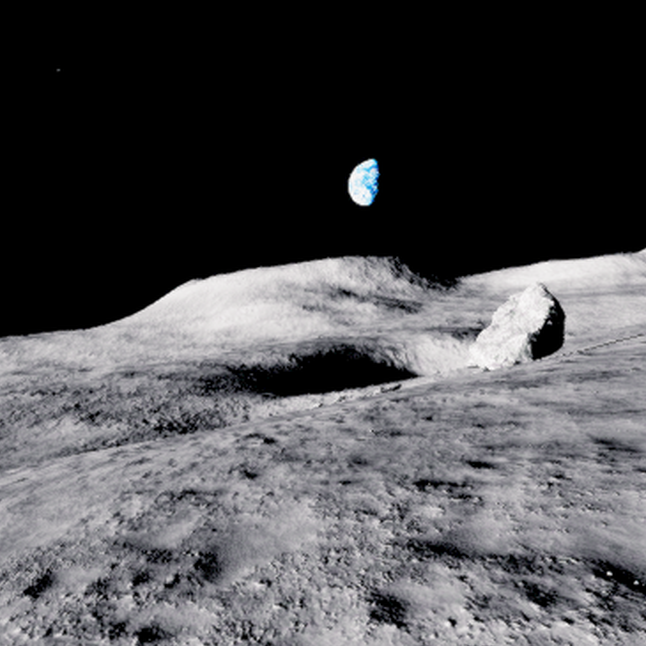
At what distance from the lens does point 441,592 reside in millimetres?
5138

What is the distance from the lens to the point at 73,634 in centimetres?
557

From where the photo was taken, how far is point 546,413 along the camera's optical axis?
12.0 meters

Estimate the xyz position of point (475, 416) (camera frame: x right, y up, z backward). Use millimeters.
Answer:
(3460, -2040, -13045)

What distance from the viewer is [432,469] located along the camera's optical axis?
891cm

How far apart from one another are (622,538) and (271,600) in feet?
10.7

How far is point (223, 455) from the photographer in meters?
13.6

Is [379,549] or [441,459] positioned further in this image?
[441,459]

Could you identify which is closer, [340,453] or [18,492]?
[340,453]

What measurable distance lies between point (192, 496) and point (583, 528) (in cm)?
615

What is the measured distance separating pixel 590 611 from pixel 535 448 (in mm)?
4927

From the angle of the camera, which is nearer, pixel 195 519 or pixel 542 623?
pixel 542 623

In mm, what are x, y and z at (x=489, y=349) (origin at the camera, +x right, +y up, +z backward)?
(11715, -1688, -39781)

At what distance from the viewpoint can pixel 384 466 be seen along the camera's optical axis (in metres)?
9.66

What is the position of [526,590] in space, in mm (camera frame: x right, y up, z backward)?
(1669, -2130, -4894)

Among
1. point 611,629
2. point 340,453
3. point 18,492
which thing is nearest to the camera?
point 611,629

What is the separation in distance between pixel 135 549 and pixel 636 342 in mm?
25583

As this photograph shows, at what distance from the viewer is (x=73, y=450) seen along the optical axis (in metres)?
64.7

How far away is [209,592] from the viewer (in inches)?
235

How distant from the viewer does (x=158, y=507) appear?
9.46 m

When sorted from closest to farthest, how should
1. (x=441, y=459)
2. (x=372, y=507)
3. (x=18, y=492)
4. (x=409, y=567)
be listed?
(x=409, y=567) → (x=372, y=507) → (x=441, y=459) → (x=18, y=492)

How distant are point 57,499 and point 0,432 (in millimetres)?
81593

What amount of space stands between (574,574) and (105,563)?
206 inches
